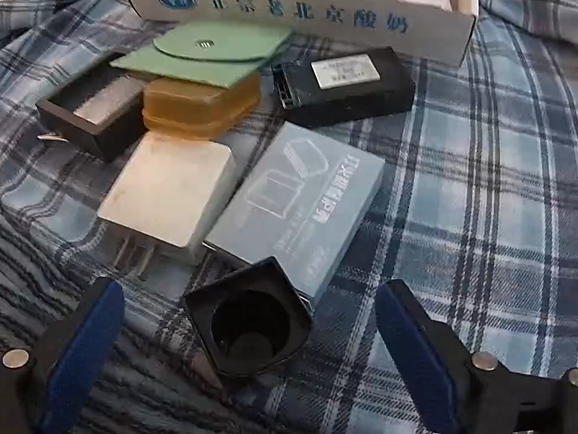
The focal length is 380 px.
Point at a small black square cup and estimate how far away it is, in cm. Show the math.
Pixel: (250, 323)
Edge pixels: (201, 344), (300, 297)
Apparent span = sqrt((300 - 201)**2 + (344 - 297)**2) = 110 px
Real span ~ 3.0 cm
Depth = focal length * real span / apparent span = 380 * 3.0 / 110 = 10.4 cm
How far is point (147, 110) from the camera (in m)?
0.166
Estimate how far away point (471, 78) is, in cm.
18.6
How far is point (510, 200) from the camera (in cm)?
14.2
